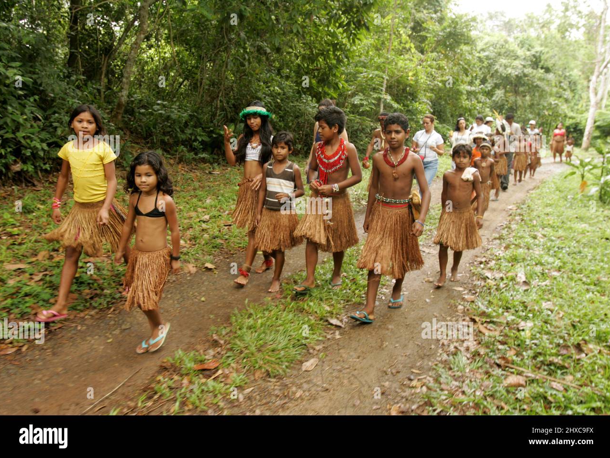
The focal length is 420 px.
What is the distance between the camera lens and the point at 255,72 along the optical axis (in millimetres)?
9073

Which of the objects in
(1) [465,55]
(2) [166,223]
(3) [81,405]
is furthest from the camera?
(1) [465,55]

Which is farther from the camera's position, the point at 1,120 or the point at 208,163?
the point at 208,163

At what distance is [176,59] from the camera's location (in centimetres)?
911

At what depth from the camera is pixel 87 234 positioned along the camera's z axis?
387cm

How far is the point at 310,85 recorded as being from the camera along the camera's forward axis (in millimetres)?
10367

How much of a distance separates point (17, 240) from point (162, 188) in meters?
2.89

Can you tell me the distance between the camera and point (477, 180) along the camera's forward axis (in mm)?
5014

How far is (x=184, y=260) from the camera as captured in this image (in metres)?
5.27

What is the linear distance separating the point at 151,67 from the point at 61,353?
320 inches

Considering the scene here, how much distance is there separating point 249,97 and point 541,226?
6.83 metres

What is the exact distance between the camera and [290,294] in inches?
176

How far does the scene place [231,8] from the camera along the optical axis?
20.5 ft

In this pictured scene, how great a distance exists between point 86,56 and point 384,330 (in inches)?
326

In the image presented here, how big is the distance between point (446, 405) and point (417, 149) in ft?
17.5

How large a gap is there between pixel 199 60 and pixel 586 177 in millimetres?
10894

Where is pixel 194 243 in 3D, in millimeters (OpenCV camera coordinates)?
(-1536, 196, 5805)

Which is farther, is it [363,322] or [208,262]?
[208,262]

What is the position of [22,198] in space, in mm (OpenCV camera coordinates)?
(-4101, -448, 6078)

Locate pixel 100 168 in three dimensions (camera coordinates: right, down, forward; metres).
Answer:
(-1.90, -0.56, 3.87)

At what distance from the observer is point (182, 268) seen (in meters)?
5.13

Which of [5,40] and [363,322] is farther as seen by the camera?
[5,40]

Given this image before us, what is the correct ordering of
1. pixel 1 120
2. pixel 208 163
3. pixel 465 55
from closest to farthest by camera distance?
pixel 1 120, pixel 208 163, pixel 465 55
